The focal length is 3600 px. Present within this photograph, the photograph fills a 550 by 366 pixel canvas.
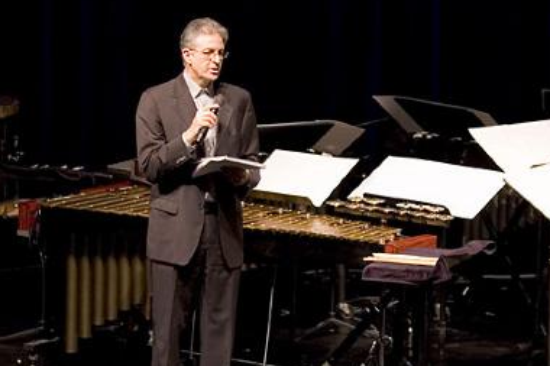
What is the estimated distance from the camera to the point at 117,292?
16113 mm

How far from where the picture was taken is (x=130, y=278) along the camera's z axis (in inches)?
634

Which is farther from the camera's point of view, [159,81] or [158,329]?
[159,81]

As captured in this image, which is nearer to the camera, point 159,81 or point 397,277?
point 397,277

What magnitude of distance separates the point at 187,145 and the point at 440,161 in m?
3.54

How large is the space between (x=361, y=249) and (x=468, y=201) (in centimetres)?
69

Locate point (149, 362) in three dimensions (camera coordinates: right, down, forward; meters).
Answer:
(-0.59, 0.85, 17.05)

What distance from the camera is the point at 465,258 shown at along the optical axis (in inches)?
575

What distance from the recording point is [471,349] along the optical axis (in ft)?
58.0

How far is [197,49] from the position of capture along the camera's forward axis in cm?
1410

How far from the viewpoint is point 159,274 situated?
14553mm

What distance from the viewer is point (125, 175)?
1710 cm

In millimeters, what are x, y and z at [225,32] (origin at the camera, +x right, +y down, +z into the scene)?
(-197, -594, 14212)

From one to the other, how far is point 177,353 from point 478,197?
1.58 meters

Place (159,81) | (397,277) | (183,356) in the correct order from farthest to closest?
(159,81) > (183,356) > (397,277)

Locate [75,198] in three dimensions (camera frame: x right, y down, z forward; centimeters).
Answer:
(-90, 7, 1634)

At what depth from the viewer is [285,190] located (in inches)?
637

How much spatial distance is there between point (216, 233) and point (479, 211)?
1540 mm

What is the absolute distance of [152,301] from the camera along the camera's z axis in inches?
589

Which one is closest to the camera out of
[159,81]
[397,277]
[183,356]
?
[397,277]

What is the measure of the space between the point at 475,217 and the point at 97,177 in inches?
70.3

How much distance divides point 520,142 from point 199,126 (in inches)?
112

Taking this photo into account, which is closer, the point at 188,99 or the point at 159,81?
the point at 188,99
